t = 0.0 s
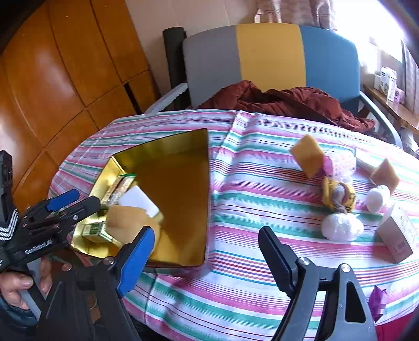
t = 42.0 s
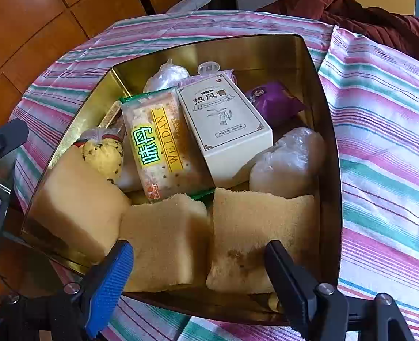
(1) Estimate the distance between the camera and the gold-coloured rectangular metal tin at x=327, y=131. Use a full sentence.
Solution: The camera is separated from the gold-coloured rectangular metal tin at x=327, y=131 by 5.9 inches.
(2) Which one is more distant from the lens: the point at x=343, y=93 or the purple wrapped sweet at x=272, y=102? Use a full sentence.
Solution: Between the point at x=343, y=93 and the purple wrapped sweet at x=272, y=102, the object deeper in the scene is the point at x=343, y=93.
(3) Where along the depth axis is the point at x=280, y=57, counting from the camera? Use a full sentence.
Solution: As far as I can tell, the point at x=280, y=57 is 9.6 inches from the camera.
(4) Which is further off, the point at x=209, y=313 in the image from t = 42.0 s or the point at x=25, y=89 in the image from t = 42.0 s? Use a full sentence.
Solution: Checking the point at x=209, y=313 in the image from t = 42.0 s against the point at x=25, y=89 in the image from t = 42.0 s, the farther from the camera turns out to be the point at x=25, y=89 in the image from t = 42.0 s.
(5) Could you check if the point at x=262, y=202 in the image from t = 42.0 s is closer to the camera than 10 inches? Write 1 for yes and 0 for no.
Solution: 1
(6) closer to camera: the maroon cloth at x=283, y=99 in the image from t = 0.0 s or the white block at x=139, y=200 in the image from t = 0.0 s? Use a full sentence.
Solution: Measured from the camera, the closer of the maroon cloth at x=283, y=99 in the image from t = 0.0 s and the white block at x=139, y=200 in the image from t = 0.0 s is the white block.
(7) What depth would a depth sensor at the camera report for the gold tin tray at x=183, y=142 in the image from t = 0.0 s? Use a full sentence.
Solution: Along the camera's viewing axis, the gold tin tray at x=183, y=142 in the image from t = 0.0 s is 14.2 inches out.
